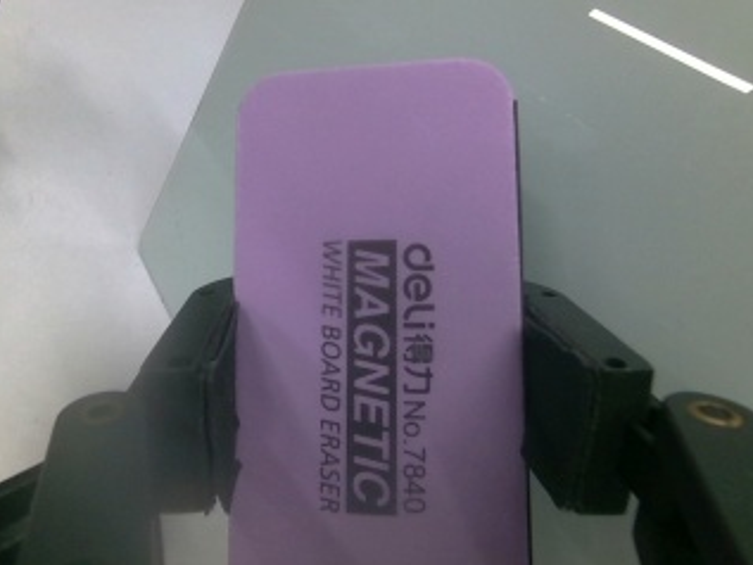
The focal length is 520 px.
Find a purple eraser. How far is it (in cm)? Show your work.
Location: (383, 485)
Opposite edges: (241, 315), (519, 315)
Span in the image = 519 - 241 = 278 px
Physical span ≈ 4.1 cm
Depth = focal length · physical span / span in the image = 520 · 4.1 / 278 = 7.7 cm
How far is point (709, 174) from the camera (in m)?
0.094
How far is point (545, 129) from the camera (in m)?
0.114
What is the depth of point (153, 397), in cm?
6.8
